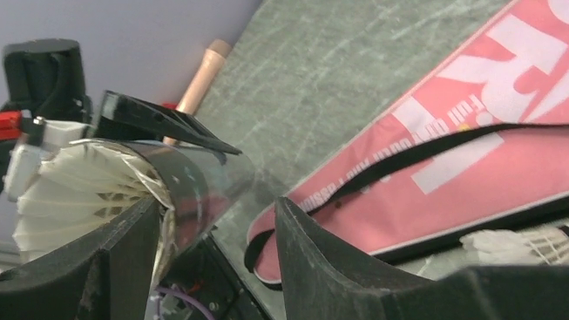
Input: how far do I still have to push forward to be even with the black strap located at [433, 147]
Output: Around 16.6cm.
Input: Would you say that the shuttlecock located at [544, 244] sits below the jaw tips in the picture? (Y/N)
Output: Y.
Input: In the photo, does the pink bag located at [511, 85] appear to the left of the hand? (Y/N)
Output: N.
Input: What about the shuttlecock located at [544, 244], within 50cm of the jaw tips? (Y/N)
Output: Y.
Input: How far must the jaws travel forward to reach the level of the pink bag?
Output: Around 19.2cm.
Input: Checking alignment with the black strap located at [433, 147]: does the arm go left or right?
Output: Right.
